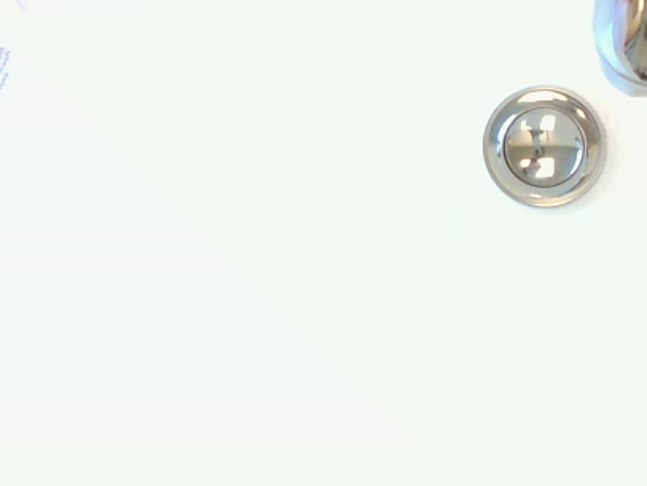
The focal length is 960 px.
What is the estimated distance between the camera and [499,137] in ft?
1.575

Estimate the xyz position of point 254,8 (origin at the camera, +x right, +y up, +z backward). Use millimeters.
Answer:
(-36, 122, -502)

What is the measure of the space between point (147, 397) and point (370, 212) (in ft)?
0.483

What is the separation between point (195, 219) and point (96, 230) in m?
0.051

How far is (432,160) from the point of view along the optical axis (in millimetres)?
490

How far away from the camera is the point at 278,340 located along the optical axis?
0.497 meters

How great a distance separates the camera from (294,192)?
1.633 ft

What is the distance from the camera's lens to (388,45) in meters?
0.494

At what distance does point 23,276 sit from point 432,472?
0.232 meters

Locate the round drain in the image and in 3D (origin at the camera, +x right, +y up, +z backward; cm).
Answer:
(545,147), at (11.1, 4.8, -47.5)

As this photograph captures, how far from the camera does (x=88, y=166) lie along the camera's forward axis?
20.08 inches

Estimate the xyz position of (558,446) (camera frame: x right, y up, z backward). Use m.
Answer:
(0.116, -0.101, -0.477)

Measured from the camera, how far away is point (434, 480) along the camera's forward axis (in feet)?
1.587

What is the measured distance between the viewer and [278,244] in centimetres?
49.8

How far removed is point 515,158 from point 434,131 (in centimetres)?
4.4
